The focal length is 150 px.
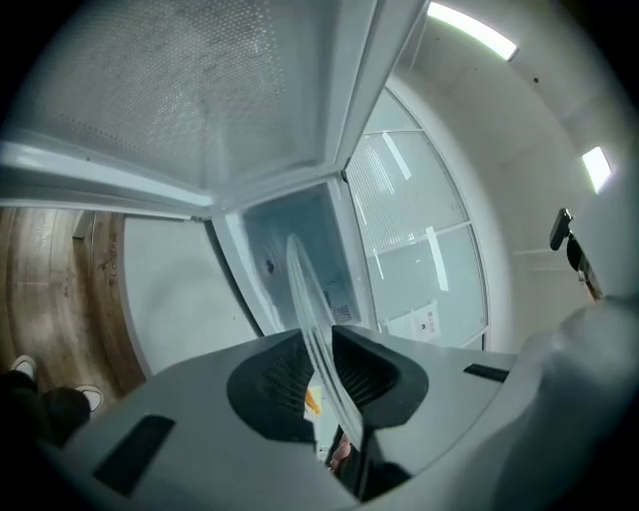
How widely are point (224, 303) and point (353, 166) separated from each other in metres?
1.29

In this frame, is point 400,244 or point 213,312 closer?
point 213,312

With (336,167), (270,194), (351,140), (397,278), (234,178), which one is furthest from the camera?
(397,278)

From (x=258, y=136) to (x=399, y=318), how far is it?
126.3cm

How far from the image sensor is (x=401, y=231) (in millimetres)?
1073

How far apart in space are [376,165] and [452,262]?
1052mm

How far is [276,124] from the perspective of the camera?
9.6 centimetres

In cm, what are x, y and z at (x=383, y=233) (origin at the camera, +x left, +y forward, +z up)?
(-47.0, 107.6, 16.1)

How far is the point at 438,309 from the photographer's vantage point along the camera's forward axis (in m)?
1.01

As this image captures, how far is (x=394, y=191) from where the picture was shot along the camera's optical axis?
1.10 m

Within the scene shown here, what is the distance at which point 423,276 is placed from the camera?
103.8 cm

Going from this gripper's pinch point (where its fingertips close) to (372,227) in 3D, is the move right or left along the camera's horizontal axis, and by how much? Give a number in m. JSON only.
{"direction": "right", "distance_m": 0.379}

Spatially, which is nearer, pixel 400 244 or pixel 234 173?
pixel 234 173

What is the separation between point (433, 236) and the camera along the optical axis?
106.1cm

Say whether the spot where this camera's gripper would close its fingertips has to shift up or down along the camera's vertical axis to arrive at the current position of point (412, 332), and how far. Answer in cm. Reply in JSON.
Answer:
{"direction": "down", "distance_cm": 56.4}

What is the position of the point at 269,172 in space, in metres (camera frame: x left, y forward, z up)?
(0.063, 0.165, 0.101)

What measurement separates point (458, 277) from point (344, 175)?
143.8 cm

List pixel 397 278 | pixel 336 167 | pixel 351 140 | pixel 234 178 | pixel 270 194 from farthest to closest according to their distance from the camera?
1. pixel 397 278
2. pixel 270 194
3. pixel 336 167
4. pixel 234 178
5. pixel 351 140

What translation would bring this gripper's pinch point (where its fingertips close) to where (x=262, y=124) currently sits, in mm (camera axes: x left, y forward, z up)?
(54, -18, 156)

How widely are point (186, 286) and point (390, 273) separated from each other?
1.13 meters

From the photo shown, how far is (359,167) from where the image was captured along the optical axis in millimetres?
1128

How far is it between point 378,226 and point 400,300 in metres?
0.59

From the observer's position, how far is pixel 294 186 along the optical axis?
0.707 ft

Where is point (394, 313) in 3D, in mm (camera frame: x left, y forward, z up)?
(-552, 1022, -447)

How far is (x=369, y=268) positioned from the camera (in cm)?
105.8

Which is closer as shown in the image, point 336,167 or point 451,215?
point 336,167

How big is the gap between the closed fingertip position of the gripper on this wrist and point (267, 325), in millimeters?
236
